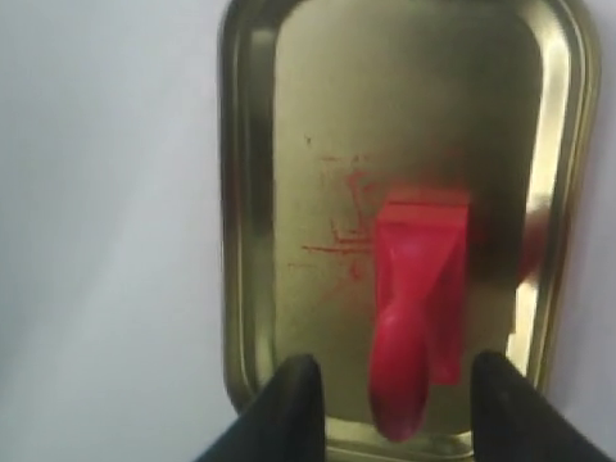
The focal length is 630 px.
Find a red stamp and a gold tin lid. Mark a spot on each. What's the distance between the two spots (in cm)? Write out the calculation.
Red stamp: pixel (420, 294), depth: about 12.4 cm
Gold tin lid: pixel (240, 231), depth: about 17.4 cm
Difference across the image: about 4.9 cm
Depth difference = 17.4 - 12.4 = 5.0 cm
Distance = sqrt(difference across the image^2 + depth difference^2) = sqrt(4.9^2 + 5.0^2) = 7.0 cm
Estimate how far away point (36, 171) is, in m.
0.18
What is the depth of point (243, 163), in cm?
16.8
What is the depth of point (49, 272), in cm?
19.0
